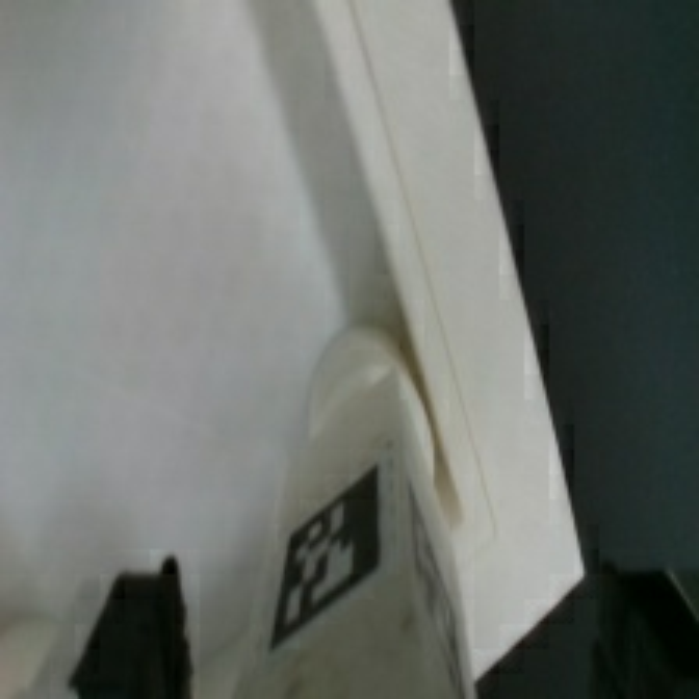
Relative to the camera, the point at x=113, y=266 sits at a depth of 14.3 cm.
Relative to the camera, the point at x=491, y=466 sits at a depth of 13.4 cm.
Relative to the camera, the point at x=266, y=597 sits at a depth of 9.1 cm.
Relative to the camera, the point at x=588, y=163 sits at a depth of 15.4 cm.
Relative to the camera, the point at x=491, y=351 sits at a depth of 12.9 cm.
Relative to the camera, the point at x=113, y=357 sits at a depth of 14.6 cm.
